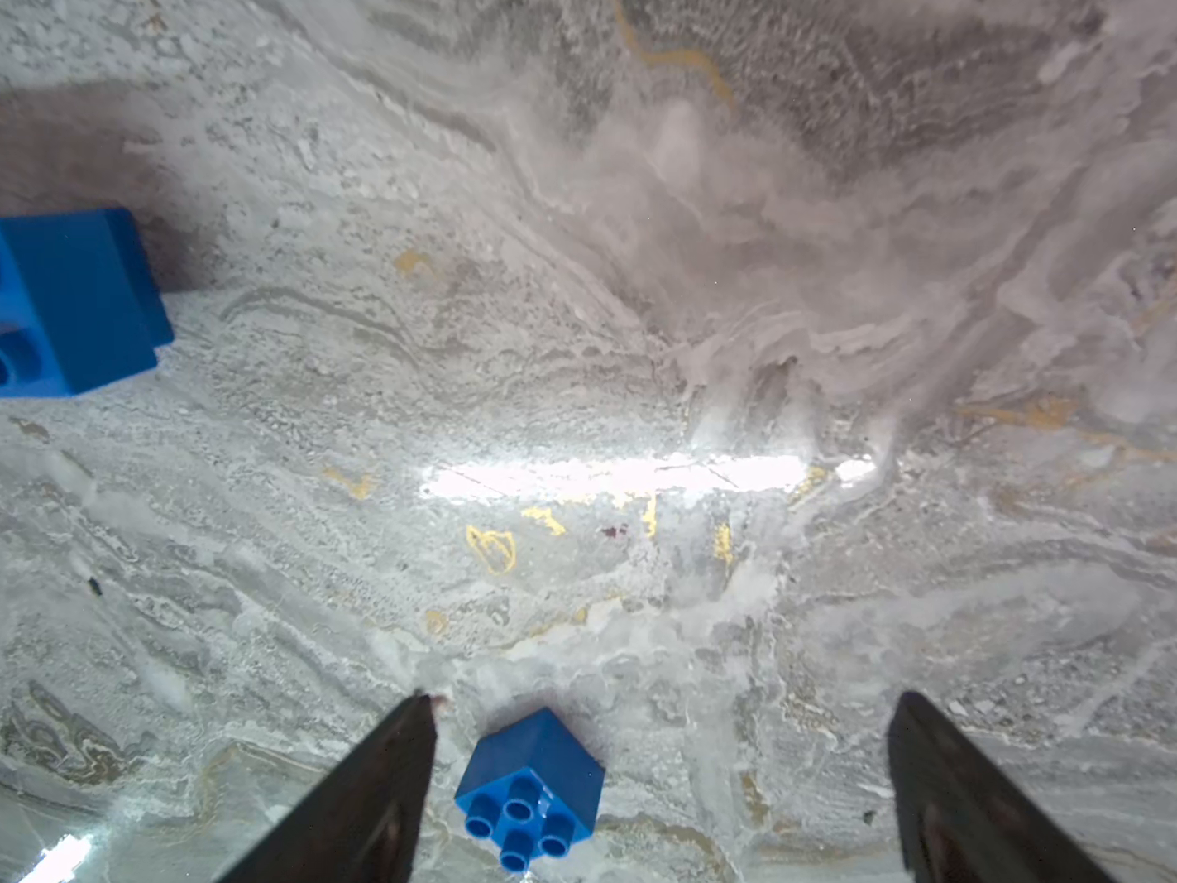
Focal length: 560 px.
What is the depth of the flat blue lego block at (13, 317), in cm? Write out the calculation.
Real span ≈ 3.1 cm
Edge pixels: (6, 218), (19, 398)
Span in the image = √((19 − 6)² + (398 − 218)²) = 180 px
Depth = focal length × real span / span in the image = 560 × 3.1 / 180 = 9.6 cm
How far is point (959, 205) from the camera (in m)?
0.12
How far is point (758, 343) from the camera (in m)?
0.13
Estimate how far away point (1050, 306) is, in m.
0.12
